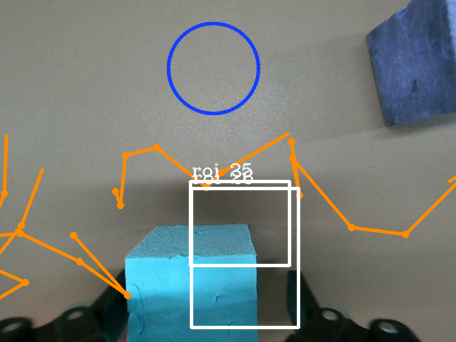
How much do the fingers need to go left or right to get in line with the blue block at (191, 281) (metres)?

Left 0.006 m.

